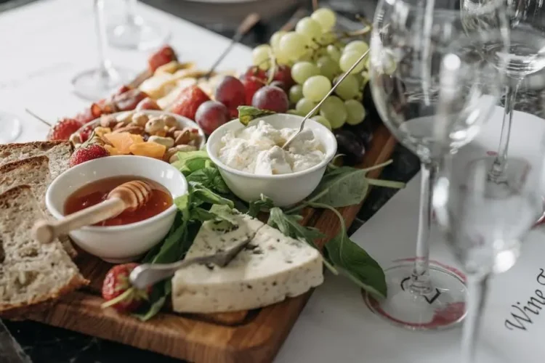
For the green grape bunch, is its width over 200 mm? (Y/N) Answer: N.
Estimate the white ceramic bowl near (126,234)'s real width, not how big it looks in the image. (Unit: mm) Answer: 97 mm, roughly.
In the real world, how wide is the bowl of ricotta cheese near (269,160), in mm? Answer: Close to 91 mm.
